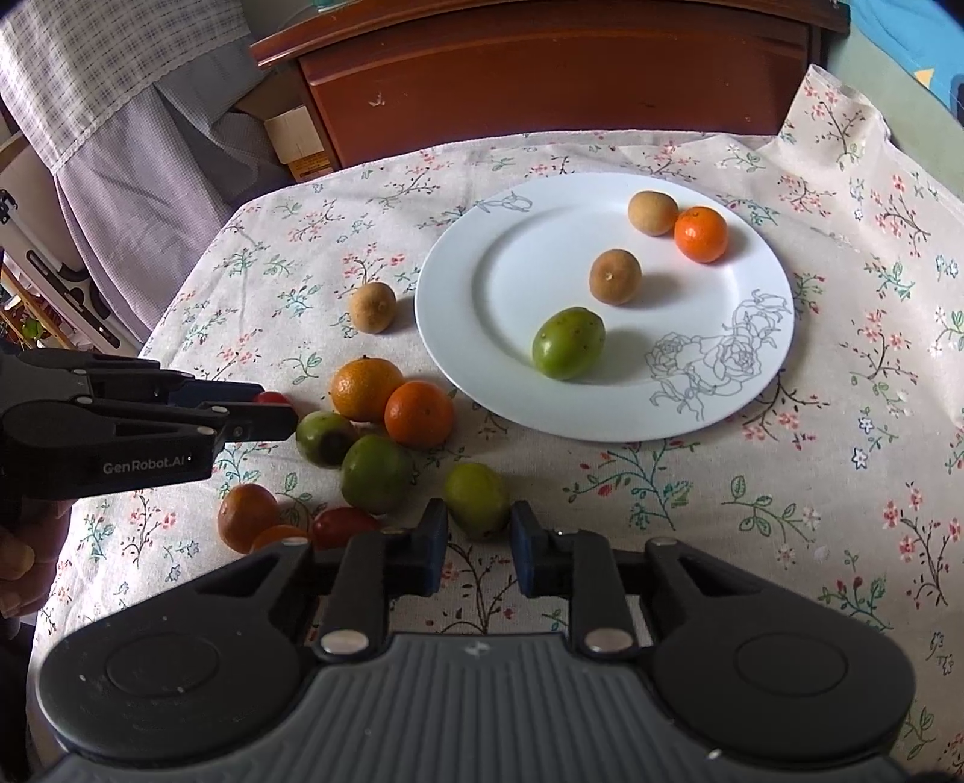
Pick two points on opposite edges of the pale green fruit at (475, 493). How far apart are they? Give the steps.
Physical size ≈ 2.8 cm
Edges: (461, 462), (493, 534)
Size in pixels = √((493 − 461)² + (534 − 462)²) = 79 px
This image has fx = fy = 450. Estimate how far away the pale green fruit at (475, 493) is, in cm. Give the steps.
Distance = focal length × physical size / size in pixels = 450 × 2.8 / 79 = 15.9 cm
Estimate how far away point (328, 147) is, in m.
0.37
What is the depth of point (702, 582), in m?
0.07
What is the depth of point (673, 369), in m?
0.19
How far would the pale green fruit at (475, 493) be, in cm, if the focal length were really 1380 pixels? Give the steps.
Distance = focal length × physical size / size in pixels = 1380 × 2.8 / 79 = 48.9 cm
